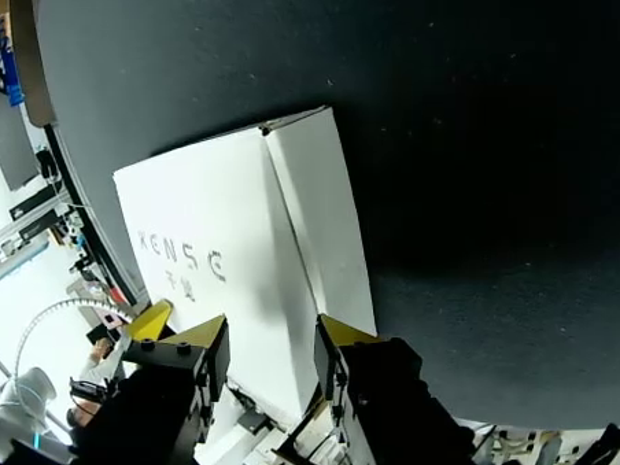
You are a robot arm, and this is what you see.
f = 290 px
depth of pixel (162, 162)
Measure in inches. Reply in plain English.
The z-distance from the camera to pixel (162, 162) is 5.3 inches.
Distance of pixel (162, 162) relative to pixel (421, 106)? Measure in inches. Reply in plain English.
The actual distance between pixel (421, 106) and pixel (162, 162) is close to 5.0 inches.
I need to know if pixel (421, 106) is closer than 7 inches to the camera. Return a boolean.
true
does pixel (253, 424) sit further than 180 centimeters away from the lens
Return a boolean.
true
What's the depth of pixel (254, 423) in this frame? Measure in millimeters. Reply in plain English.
Along the camera's viewing axis, pixel (254, 423) is 4482 millimeters out.
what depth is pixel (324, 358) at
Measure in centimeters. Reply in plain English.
Pixel (324, 358) lies at roughly 9.2 centimeters from the camera.
